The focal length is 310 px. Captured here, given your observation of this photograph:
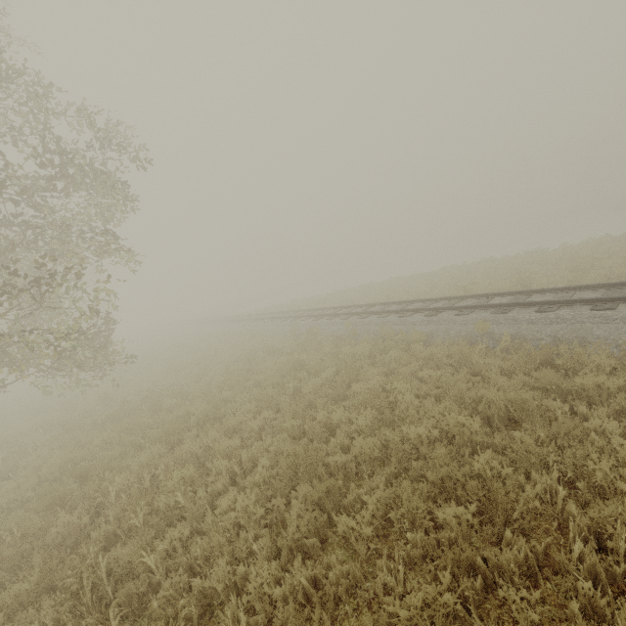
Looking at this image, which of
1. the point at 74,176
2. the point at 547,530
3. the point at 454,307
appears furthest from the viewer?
the point at 454,307

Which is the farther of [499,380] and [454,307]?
[454,307]

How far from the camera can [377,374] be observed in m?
9.02

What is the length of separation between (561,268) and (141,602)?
1836 cm

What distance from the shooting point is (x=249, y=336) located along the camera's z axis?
64.9ft

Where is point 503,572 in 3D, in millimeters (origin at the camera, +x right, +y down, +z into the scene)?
(1980, 2703, 3258)

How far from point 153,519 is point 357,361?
6970 mm

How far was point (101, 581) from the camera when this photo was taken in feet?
14.4

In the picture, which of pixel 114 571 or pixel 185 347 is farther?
pixel 185 347

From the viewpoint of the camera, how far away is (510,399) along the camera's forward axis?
583cm

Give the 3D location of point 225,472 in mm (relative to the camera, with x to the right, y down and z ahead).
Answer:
(-1746, 3189, 6242)

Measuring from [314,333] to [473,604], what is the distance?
488 inches

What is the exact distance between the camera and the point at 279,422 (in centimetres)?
746

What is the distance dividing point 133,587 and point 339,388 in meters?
5.77

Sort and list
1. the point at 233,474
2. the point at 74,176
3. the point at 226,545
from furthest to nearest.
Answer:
the point at 74,176, the point at 233,474, the point at 226,545

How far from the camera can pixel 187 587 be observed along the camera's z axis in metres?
4.15

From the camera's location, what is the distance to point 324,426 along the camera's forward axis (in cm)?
715

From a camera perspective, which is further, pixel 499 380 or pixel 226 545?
pixel 499 380

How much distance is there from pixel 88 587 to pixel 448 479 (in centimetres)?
498

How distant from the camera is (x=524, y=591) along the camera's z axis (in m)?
2.89

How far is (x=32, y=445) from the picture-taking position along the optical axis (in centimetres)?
1120

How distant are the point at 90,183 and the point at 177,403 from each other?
7447 mm

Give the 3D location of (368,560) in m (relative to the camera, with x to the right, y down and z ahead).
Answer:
(0.70, 3.15, 3.98)
